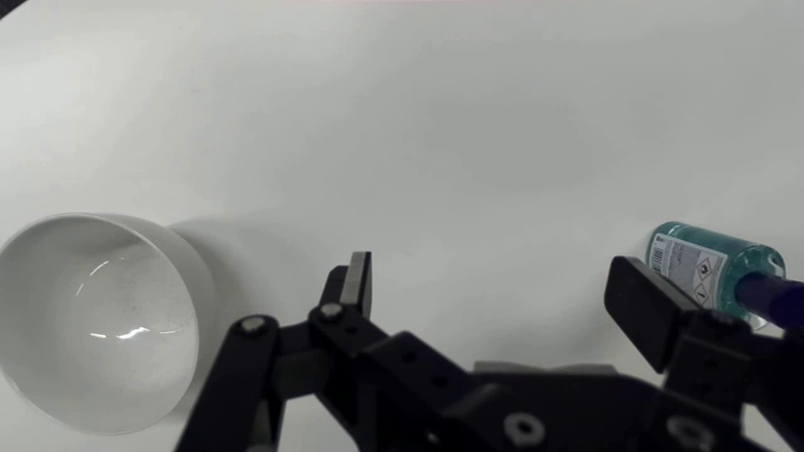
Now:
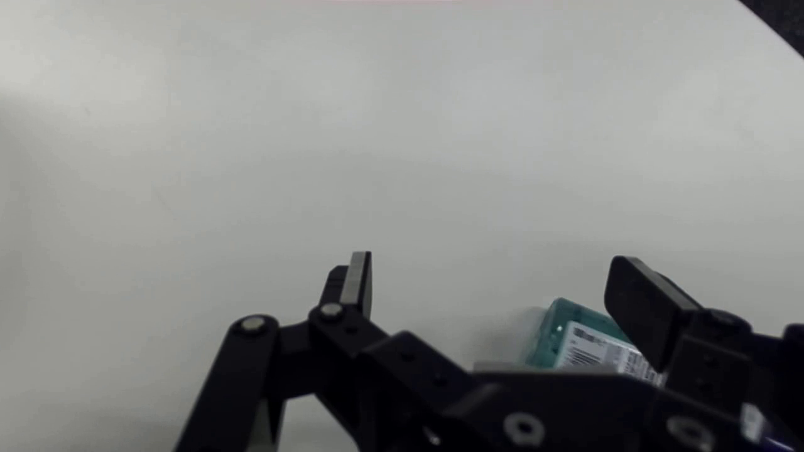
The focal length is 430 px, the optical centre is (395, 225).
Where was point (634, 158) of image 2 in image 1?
[711, 111]
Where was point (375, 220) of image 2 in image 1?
[541, 211]
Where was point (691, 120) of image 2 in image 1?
[748, 69]
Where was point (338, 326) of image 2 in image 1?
on the gripper
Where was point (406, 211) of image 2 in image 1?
[560, 199]
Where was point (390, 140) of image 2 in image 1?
[534, 155]
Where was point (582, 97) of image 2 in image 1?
[664, 78]
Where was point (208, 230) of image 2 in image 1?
[431, 255]
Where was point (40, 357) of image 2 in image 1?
hidden
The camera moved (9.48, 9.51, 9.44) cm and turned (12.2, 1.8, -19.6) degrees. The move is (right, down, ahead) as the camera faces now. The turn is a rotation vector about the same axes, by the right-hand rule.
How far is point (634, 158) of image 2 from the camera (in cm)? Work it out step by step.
Match in image 1: (711, 111)
Lens distortion: small
Corrected for the turn = (711, 111) rotated by (-12.2, -1.8, 19.6) degrees = (693, 311)
Disparity in y = 311 - 158 = 153 px
Pixels from centre = 311 - 225 = 86 px
Depth = (focal length * move down - pixels from centre * move ahead) / disparity = (430 * 9.51 - 86 * 9.44) / 153 = (4089.3 - 811.84) / 153 = 3277.46 / 153 = 21.4 cm
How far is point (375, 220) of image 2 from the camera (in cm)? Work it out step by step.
Match in image 1: (541, 211)
Lens distortion: small
Corrected for the turn = (541, 211) rotated by (-12.2, -1.8, 19.6) degrees = (511, 350)
Disparity in x = 511 - 375 = 136 px
Pixels from centre = 511 - 395 = 116 px
Depth = (focal length * move right - pixels from centre * move ahead) / disparity = (430 * 9.48 - 116 * 9.44) / 136 = (4076.4 - 1095.04) / 136 = 2981.36 / 136 = 21.9 cm
